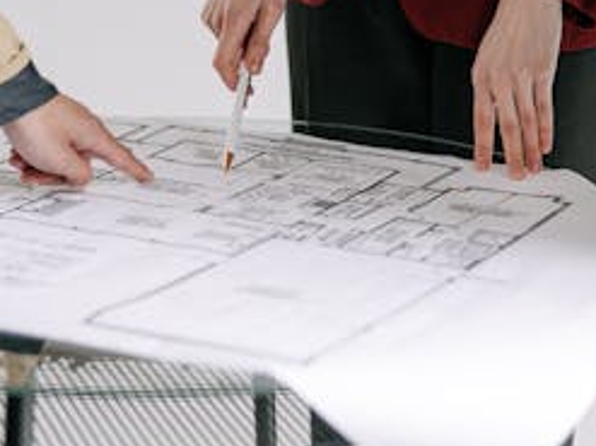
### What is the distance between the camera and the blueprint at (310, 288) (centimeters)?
Approximately 224.3 centimeters

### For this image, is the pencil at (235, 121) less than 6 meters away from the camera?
Yes

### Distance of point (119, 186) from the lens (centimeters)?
Approximately 256.3 centimeters

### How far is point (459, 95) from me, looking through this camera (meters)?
Approximately 2.979 meters

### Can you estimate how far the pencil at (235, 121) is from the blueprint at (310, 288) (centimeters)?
Approximately 48.2 centimeters

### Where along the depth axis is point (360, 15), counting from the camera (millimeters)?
Approximately 3044 millimeters

